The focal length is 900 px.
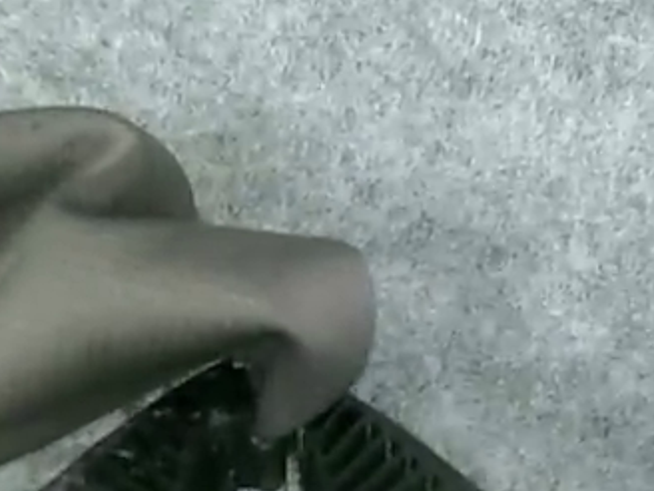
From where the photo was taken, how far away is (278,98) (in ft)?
0.489

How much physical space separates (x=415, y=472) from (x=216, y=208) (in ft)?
0.186

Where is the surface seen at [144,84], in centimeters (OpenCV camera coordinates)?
(-2.9, -2.6, 14.6)

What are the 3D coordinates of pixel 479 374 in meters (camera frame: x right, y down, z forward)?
(0.025, 0.021, 0.149)

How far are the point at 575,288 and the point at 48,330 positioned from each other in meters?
0.086

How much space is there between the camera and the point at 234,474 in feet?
0.400

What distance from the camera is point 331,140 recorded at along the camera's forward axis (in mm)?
149

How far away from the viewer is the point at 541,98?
0.505 ft

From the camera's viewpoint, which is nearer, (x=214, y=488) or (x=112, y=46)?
(x=214, y=488)

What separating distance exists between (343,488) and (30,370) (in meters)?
0.043

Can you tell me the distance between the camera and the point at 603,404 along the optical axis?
15.1 cm

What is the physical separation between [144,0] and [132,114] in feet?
0.061

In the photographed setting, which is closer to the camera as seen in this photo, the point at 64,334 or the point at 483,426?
the point at 64,334

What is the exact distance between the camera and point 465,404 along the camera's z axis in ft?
0.488

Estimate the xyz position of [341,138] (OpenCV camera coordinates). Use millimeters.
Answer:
(2, -18, 150)

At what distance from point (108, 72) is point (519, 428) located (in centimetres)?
8.8

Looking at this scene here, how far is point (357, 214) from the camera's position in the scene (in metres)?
0.149

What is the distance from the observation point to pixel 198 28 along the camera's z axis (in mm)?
148

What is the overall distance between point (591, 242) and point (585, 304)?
0.010 metres

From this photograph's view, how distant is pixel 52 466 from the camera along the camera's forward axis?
13.4cm

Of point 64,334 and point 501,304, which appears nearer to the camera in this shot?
point 64,334
